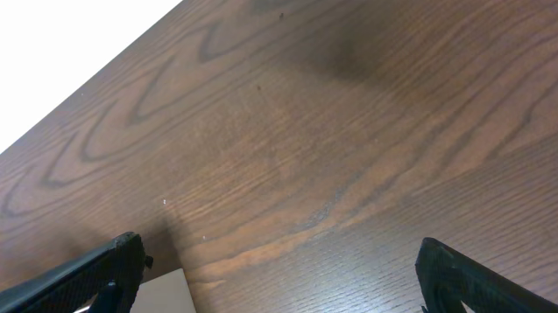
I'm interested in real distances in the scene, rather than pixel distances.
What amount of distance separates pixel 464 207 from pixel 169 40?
1.274 feet

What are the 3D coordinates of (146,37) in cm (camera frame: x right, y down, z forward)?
(-18.4, -16.7, 39.1)

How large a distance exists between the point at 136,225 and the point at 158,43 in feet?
0.806

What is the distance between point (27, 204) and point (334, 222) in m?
0.492

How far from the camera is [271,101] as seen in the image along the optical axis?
0.316 meters

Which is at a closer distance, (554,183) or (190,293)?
(554,183)

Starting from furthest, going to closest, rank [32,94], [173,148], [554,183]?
[32,94]
[173,148]
[554,183]

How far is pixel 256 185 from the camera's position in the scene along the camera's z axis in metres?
0.313

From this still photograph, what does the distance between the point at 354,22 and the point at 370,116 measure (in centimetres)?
10.1

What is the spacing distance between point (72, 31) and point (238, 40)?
209 mm

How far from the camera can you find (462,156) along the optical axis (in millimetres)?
246

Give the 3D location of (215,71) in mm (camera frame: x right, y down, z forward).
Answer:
(-78, -104, 346)

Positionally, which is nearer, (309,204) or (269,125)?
(309,204)

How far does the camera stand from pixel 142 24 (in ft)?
1.252

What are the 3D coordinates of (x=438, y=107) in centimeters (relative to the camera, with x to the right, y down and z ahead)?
(14.4, -4.5, 25.6)

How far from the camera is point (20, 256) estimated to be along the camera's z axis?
1.464ft

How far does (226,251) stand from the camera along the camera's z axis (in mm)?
319

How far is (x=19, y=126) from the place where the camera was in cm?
45.3

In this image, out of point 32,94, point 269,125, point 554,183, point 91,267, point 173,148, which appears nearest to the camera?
point 91,267

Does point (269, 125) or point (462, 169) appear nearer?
point (462, 169)

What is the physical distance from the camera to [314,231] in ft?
0.938

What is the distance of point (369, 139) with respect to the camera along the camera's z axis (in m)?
0.275
